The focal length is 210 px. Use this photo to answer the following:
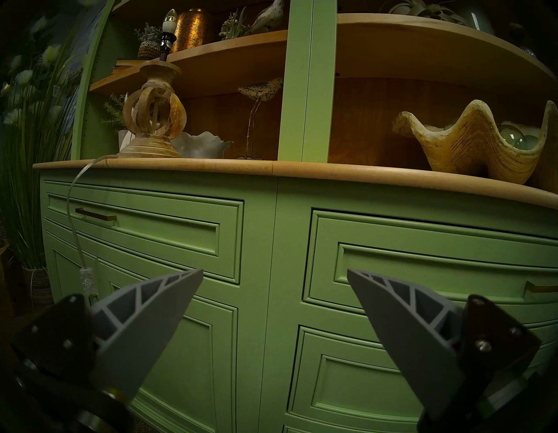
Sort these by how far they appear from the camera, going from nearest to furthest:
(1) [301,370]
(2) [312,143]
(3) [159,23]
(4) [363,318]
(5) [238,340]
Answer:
(4) [363,318] < (1) [301,370] < (5) [238,340] < (2) [312,143] < (3) [159,23]

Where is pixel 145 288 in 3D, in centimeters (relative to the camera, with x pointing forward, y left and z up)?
(7.6, 5.0, -2.8)

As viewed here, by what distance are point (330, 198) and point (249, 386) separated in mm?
371

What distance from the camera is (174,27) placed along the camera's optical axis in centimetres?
42.5

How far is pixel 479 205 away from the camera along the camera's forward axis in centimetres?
21.8

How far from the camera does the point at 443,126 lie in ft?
1.831

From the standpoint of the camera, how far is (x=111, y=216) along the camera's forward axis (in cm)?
42.7

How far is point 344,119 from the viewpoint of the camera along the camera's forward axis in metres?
0.658

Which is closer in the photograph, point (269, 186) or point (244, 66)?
point (269, 186)

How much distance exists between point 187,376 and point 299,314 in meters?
0.328

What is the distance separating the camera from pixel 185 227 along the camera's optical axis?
36.8 centimetres

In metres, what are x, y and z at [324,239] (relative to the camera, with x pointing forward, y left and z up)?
(0.286, -0.067, -0.034)

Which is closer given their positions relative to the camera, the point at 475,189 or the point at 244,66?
the point at 475,189

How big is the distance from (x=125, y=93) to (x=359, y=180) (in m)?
0.929

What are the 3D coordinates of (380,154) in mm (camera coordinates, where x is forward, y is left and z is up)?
(632, -326, 188)

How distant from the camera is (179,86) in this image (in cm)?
70.5

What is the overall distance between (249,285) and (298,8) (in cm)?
56.6

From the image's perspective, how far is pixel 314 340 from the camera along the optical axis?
1.004 feet

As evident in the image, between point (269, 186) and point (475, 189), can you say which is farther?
point (269, 186)

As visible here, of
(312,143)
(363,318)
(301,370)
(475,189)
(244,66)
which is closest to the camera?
(475,189)

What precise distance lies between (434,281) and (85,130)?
3.734ft

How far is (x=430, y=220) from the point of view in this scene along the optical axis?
0.241m

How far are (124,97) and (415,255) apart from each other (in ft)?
2.980
